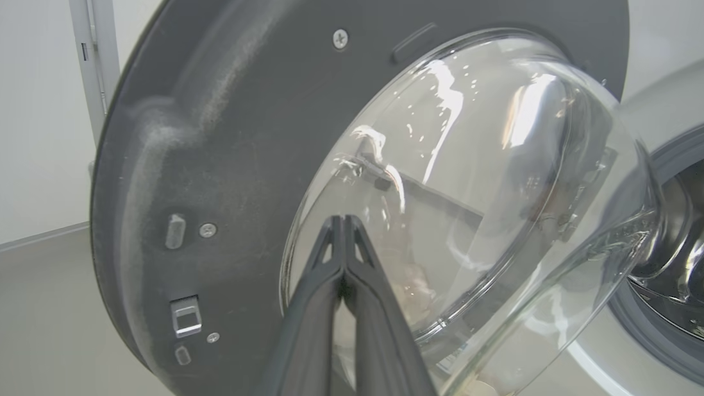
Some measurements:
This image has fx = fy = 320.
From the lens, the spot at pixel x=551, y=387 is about 46.7 cm away.
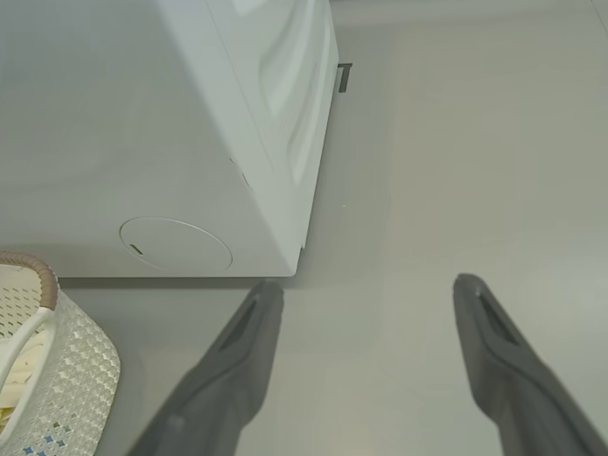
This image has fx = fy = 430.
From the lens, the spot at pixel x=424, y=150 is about 55.7 cm away.
